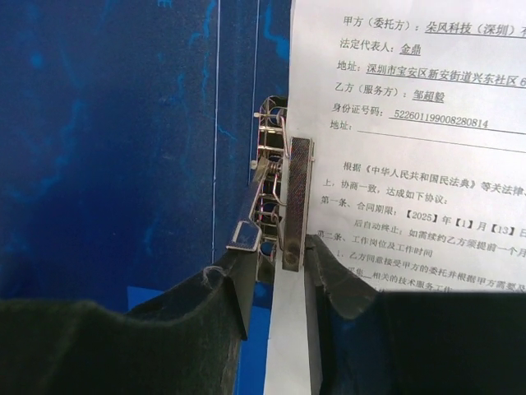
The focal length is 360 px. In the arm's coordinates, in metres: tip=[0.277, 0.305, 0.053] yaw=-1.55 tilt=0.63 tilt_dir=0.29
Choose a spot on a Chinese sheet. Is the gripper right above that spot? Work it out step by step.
Chinese sheet: at (466, 102)
Spot straight below the gripper: (291, 221)
Error right in the image ≈ 0.075 m
Error up in the image ≈ 0.056 m
Image right, in the arm's axes = (cos(yaw), sin(yaw)) = (cos(-1.55), sin(-1.55)) = (0.021, -1.000)
Image up, in the arm's axes = (-sin(yaw), cos(yaw)) = (1.000, 0.021)
Move = error right × image right + error up × image up = 0.075 × (0.021, -1.000) + 0.056 × (1.000, 0.021) = (0.058, -0.074) m
New position = tip + move = (0.277, 0.305) + (0.058, -0.074) = (0.335, 0.231) m
Distance to move = √(0.058² + (-0.074)²) = 0.094 m
Lined up (within 0.02 m)? 0.094 ≥ 0.02, so no
